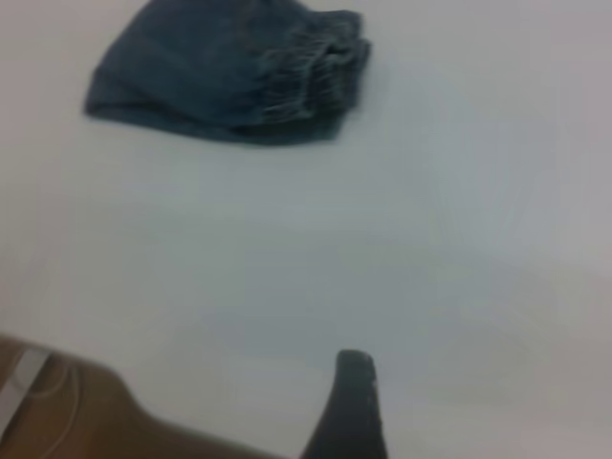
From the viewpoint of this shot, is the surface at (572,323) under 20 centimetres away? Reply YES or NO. NO
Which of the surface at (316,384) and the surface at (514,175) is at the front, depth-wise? Going with the surface at (316,384).
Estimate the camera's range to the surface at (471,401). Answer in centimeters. Roughly 43.2 centimetres from the viewpoint.
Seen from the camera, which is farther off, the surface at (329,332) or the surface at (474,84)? The more distant is the surface at (474,84).
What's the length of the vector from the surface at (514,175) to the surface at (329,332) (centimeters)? It comes to 23.5 centimetres.
